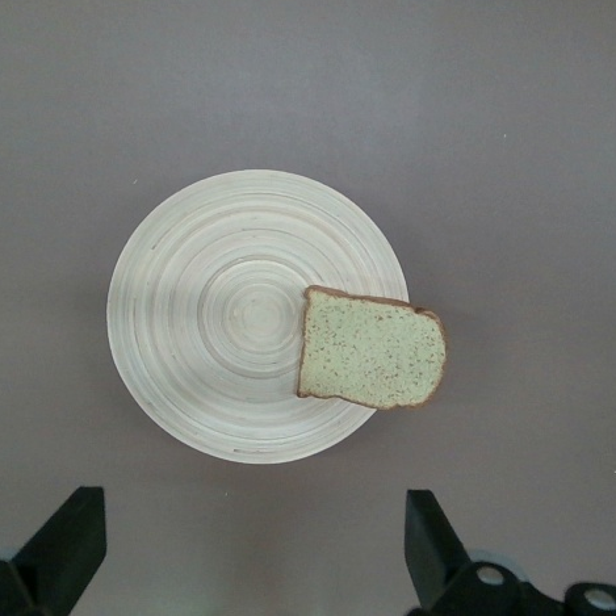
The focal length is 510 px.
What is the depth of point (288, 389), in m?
0.545
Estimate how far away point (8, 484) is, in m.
0.571
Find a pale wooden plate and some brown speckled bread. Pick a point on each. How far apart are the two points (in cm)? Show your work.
Pale wooden plate: pixel (201, 327), depth ≈ 53.0 cm
Brown speckled bread: pixel (372, 351), depth ≈ 49.9 cm
Gap across the image ≈ 17.4 cm
Depth gap = 53.0 - 49.9 = 3.1 cm
Total distance = √(gap across the image² + depth gap²) = √(17.4² + 3.1²) = 17.7 cm
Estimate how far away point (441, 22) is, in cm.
47.7
